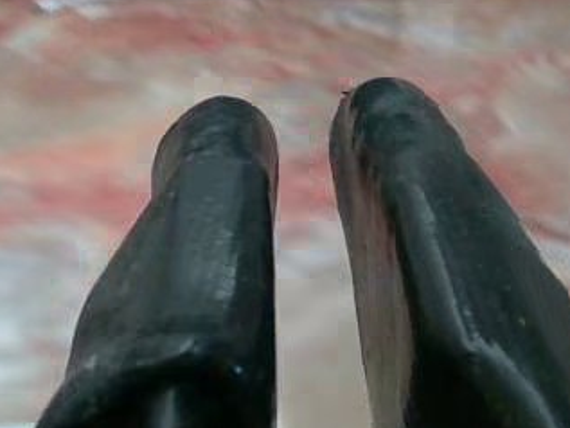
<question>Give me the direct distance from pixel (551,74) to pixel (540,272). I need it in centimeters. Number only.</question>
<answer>48.3</answer>
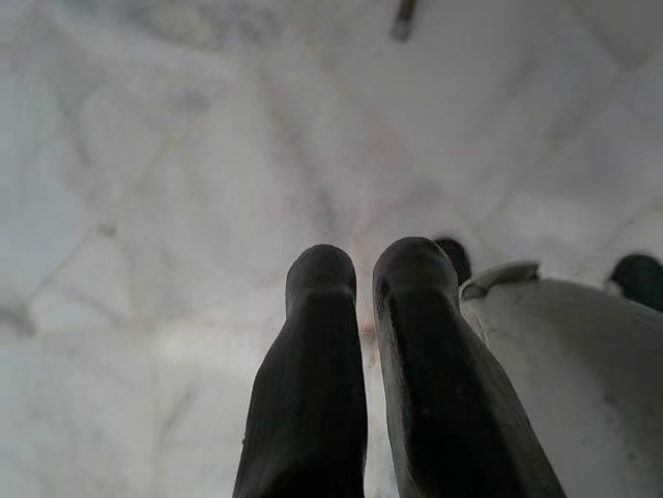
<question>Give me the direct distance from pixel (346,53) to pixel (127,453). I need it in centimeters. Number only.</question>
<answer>72.9</answer>
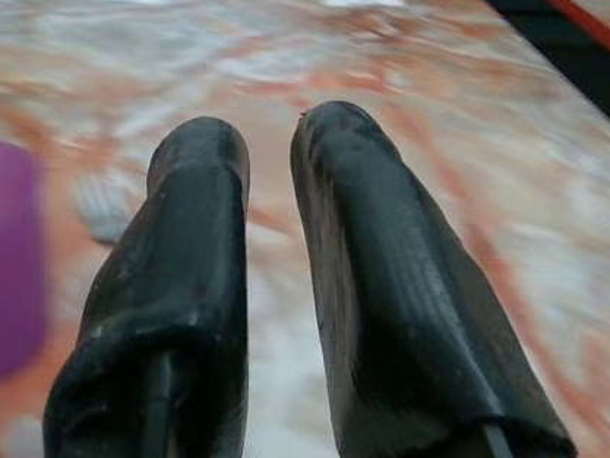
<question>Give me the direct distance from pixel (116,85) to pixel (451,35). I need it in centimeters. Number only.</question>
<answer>37.0</answer>
